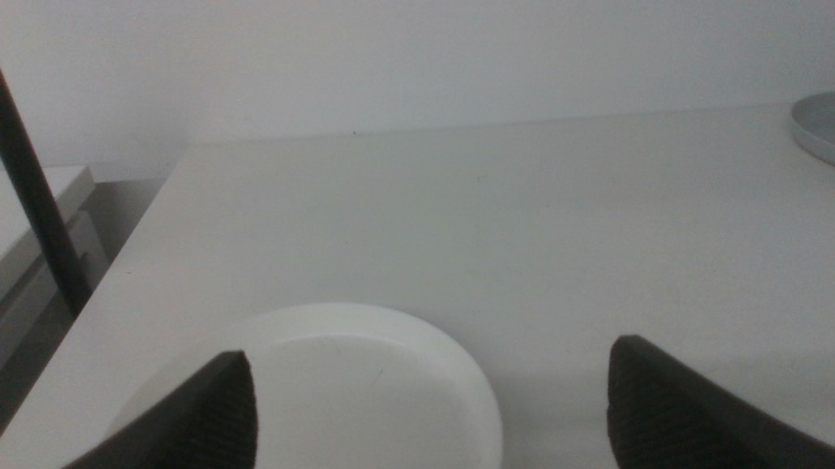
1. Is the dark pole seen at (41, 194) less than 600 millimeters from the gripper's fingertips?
Yes.
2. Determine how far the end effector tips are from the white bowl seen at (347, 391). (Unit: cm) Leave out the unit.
20.4
